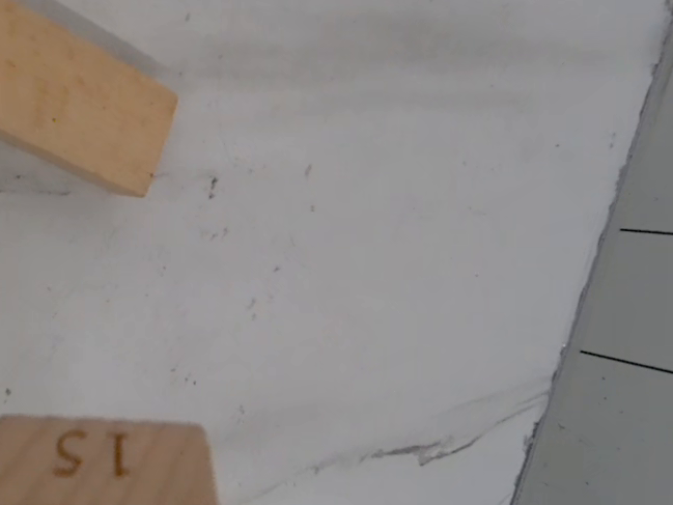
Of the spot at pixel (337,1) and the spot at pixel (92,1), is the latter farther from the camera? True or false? false
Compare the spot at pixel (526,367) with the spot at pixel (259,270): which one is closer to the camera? the spot at pixel (259,270)
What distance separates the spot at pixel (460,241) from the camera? around 11in
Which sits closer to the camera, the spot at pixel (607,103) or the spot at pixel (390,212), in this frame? the spot at pixel (390,212)
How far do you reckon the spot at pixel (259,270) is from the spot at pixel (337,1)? around 3in
